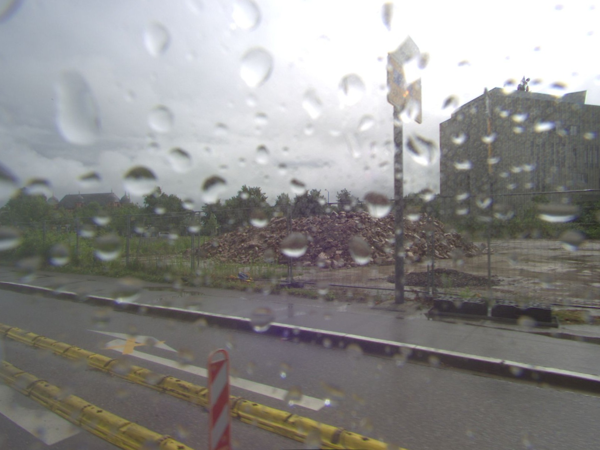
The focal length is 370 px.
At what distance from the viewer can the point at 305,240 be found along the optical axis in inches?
658

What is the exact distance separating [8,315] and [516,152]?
7225 centimetres

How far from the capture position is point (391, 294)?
8.14 metres

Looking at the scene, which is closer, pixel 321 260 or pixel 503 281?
pixel 503 281

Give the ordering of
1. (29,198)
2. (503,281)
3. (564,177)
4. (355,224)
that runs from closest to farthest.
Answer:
1. (503,281)
2. (355,224)
3. (29,198)
4. (564,177)

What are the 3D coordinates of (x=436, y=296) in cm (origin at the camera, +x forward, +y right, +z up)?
(687, 261, -132)

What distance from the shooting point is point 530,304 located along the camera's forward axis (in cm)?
552

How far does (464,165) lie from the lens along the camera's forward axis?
71.5 meters

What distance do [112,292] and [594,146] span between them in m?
84.8

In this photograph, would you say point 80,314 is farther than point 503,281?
No

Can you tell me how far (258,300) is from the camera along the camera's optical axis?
8045 millimetres

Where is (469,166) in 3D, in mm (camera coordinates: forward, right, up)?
(69793, 33033, 10877)

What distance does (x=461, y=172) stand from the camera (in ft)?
237

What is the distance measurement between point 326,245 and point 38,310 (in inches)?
398

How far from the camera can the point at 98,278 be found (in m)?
12.7

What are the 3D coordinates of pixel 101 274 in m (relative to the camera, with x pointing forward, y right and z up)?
(13.34, -6.92, -1.67)

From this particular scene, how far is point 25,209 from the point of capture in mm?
34733

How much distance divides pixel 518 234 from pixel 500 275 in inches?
1425

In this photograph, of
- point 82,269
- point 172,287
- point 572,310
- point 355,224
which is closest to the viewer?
point 572,310

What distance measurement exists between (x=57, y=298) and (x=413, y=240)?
46.0 feet

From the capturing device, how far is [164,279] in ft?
37.0

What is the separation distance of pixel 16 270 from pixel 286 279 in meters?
12.7

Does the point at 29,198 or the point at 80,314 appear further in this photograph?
the point at 29,198
